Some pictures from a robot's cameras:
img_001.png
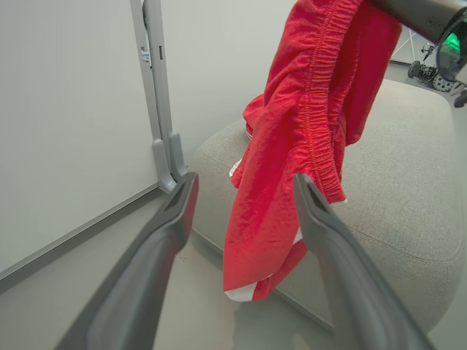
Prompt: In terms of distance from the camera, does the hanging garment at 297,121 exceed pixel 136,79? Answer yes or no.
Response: no

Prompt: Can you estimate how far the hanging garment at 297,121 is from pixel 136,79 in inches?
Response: 22.7 in

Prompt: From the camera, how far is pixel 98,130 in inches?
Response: 23.5 in

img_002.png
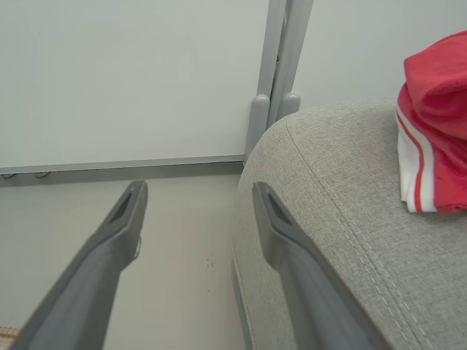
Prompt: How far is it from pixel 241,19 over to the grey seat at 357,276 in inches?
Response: 18.2 in

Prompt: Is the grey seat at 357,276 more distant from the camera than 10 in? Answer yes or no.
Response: no

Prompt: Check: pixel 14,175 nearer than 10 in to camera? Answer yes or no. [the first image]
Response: no

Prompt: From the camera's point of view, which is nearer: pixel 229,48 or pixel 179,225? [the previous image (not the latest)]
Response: pixel 179,225

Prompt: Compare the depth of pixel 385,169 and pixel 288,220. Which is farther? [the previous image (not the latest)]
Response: pixel 385,169

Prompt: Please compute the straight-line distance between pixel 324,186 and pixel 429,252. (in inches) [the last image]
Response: 3.2 in

